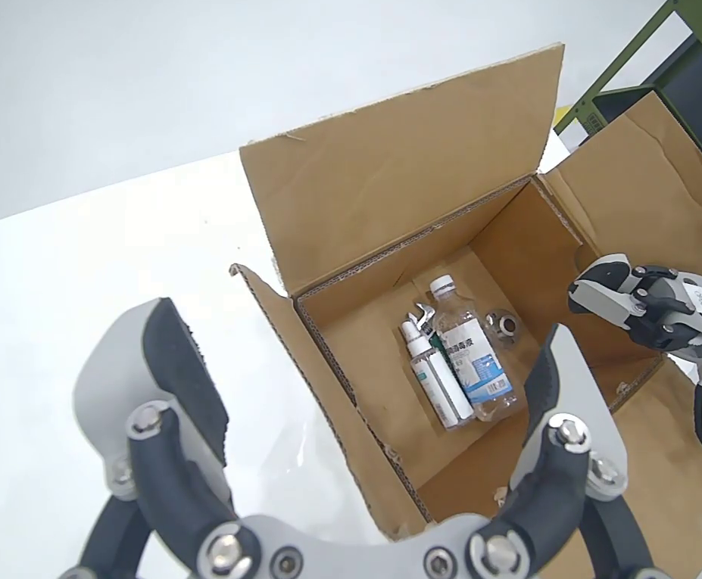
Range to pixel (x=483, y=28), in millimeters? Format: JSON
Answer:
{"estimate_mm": 1773}
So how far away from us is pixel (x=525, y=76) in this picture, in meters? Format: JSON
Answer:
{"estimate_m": 0.299}
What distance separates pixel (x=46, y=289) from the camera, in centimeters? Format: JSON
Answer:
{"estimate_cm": 40.9}
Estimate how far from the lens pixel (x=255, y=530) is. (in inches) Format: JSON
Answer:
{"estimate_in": 2.3}
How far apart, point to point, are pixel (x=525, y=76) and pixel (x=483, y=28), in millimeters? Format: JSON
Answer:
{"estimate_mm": 1918}
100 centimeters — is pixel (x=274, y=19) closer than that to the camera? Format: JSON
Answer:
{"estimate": false}
